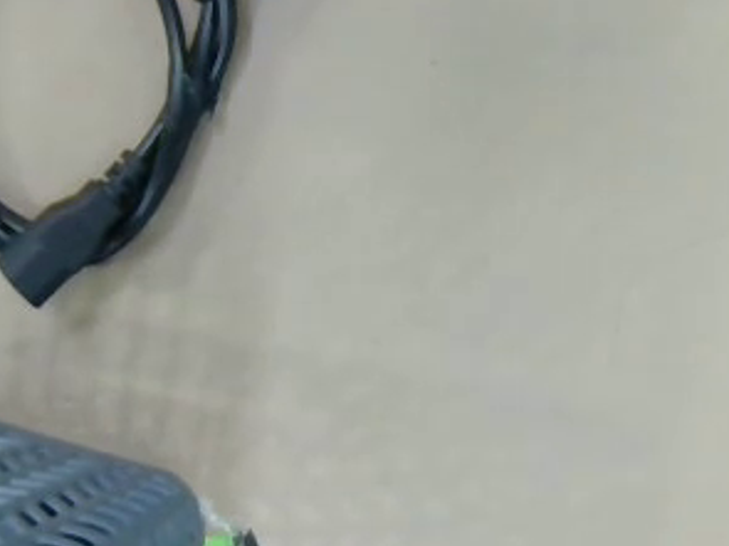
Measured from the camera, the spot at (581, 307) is 11 inches away.
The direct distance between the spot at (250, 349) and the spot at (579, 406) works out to 5 inches.
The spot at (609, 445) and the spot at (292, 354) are 4 inches apart.
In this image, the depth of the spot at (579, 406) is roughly 11 inches.
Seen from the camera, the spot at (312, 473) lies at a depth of 12 inches.
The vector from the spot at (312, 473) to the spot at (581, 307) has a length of 4 inches.
